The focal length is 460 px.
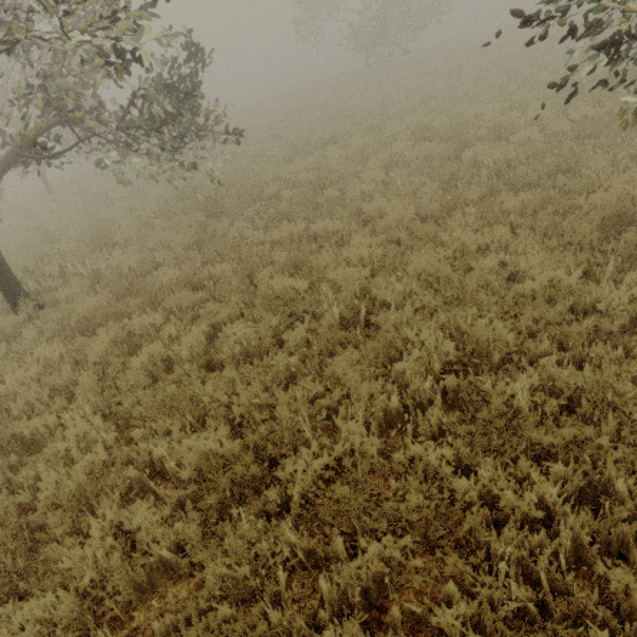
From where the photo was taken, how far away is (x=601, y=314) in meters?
5.05

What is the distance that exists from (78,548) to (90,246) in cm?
999

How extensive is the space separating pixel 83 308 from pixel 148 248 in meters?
3.47

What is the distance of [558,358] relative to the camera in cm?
463

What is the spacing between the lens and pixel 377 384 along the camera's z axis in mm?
4567

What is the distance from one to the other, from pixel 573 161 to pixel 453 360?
601 centimetres

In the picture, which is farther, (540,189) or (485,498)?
(540,189)

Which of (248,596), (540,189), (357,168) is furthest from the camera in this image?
(357,168)

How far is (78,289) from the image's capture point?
9.08m

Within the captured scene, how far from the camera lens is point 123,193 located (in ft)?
58.9

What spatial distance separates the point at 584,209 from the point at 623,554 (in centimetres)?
494

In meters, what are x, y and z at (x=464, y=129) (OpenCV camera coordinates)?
(3.45, -4.47, 11.80)

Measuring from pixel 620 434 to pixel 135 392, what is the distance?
4.82m

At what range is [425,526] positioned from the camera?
10.5 feet

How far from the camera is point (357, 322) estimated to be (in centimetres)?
606

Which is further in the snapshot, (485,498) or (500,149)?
(500,149)

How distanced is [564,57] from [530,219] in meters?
14.9

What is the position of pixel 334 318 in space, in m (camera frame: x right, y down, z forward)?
(0.18, 0.02, 5.94)

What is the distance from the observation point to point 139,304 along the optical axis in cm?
755

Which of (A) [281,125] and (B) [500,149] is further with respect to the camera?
(A) [281,125]

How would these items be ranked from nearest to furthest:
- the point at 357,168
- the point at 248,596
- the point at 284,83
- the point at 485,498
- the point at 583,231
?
the point at 248,596 < the point at 485,498 < the point at 583,231 < the point at 357,168 < the point at 284,83

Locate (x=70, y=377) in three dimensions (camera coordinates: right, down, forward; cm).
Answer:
(-359, 85, 630)

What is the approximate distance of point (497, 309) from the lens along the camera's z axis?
5.05 metres
